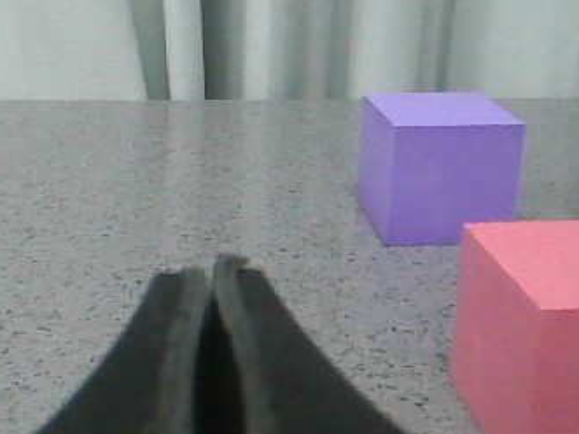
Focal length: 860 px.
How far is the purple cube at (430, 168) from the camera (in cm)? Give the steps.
Real size ≈ 8.0 cm
Edges: (359, 168), (518, 168)
Apparent size = 518 - 359 = 159 px
Distance = focal length × real size / apparent size = 860 × 8.0 / 159 = 43.3 cm
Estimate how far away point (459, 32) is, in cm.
69.3
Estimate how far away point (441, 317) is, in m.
0.342
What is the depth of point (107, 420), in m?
0.074
